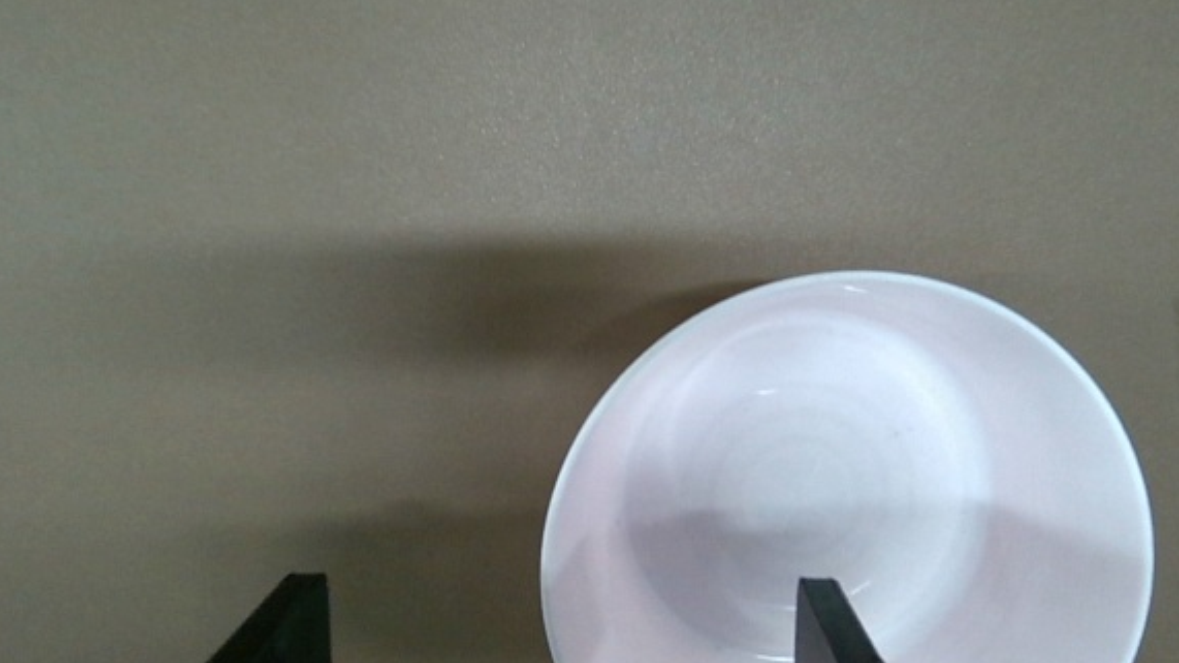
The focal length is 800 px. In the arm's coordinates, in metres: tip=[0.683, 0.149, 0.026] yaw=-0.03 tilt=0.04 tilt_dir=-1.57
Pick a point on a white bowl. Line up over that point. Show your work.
White bowl: at (882, 432)
Going straight down, the gripper lands at: (567, 580)
Offset right in the picture: about 0.075 m
Offset up in the picture: about 0.023 m
Picture right, in the arm's axes = (cos(yaw), sin(yaw)) = (cos(-0.03), sin(-0.03)) = (1.000, -0.030)
Picture up, in the arm's axes = (-sin(yaw), cos(yaw)) = (0.030, 1.000)
Move = offset right * picture right + offset up * picture up = 0.075 * (1.000, -0.030) + 0.023 * (0.030, 1.000) = (0.076, 0.021) m
Target = tip + move = (0.683, 0.149) + (0.076, 0.021) = (0.759, 0.170) m
Distance to move = sqrt(0.076^2 + 0.021^2) = 0.079 m
Already lined up (within 0.02 m)? 0.079 >= 0.02, so no
